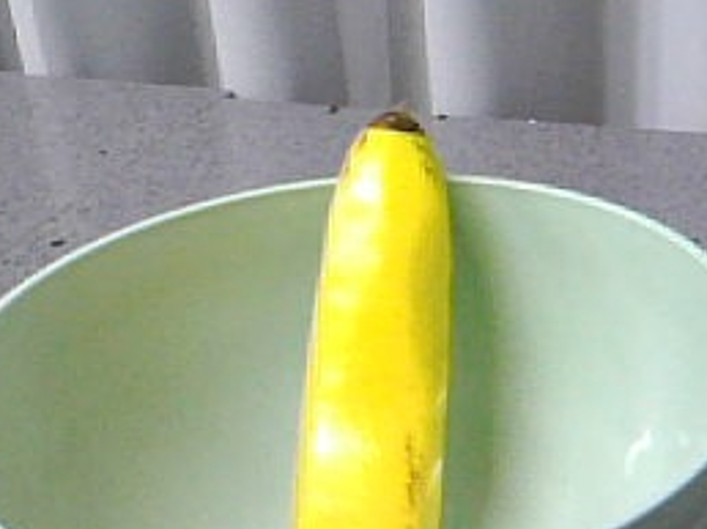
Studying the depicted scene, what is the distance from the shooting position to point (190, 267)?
40.4 centimetres

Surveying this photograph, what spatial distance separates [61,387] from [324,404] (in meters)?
0.069

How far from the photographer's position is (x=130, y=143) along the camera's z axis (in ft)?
2.431

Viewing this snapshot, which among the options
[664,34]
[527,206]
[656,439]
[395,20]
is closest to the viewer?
[656,439]

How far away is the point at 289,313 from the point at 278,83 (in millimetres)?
394

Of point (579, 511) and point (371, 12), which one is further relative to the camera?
point (371, 12)

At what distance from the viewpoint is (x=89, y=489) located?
1.192ft

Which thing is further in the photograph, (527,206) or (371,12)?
(371,12)

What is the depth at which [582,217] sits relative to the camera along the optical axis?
385mm

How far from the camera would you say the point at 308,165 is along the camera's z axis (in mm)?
691

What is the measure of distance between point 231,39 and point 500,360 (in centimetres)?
43.3

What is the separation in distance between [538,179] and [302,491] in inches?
12.88

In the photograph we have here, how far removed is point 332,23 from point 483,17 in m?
0.102

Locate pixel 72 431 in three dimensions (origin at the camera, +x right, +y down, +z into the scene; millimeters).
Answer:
(-74, 44, 366)

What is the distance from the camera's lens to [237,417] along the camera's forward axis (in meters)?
0.405

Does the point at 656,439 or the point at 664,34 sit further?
the point at 664,34

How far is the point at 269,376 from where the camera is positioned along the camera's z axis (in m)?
0.413

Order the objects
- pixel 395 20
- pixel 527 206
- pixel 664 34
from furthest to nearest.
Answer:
pixel 395 20 > pixel 664 34 > pixel 527 206

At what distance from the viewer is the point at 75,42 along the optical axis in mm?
842

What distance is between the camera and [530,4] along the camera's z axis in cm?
70.8

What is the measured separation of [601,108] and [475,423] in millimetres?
363

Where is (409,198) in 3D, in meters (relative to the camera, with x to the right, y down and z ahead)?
(0.016, -0.019, 0.381)

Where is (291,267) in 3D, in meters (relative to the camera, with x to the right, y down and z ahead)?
(-0.019, 0.001, 0.416)
